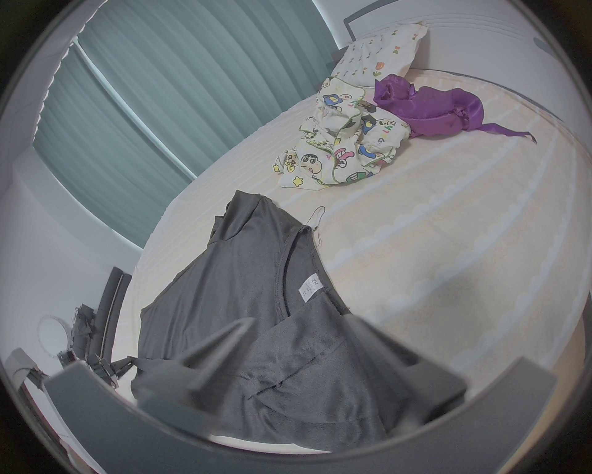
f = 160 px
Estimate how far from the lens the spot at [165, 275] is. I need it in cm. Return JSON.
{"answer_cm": 42.1}

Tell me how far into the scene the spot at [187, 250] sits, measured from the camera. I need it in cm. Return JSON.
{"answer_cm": 42.1}

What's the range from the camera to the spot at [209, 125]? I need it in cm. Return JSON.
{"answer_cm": 111.7}

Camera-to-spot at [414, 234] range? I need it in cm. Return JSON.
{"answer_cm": 15.6}

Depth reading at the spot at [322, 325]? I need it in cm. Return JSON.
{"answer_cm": 14.9}

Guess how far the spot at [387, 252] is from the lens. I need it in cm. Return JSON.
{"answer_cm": 16.2}

